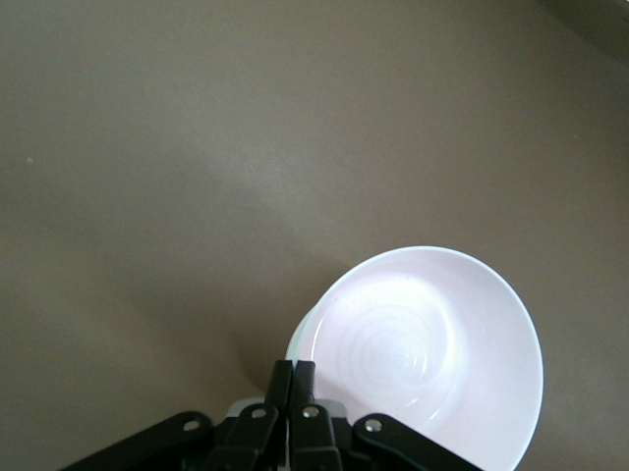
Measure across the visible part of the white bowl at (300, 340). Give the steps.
Physical size: about 10.5 cm
Edges: (315, 305), (543, 386)
Size in pixels = sqrt((543 - 315)^2 + (386 - 305)^2) = 242 px
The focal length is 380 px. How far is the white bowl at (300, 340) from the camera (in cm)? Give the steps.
Distance = focal length * physical size / size in pixels = 380 * 10.5 / 242 = 16.5 cm
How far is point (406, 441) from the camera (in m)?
0.10
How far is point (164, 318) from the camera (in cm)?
29.0
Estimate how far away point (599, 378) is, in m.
0.34
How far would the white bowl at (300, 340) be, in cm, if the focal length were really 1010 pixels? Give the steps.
Distance = focal length * physical size / size in pixels = 1010 * 10.5 / 242 = 43.8 cm
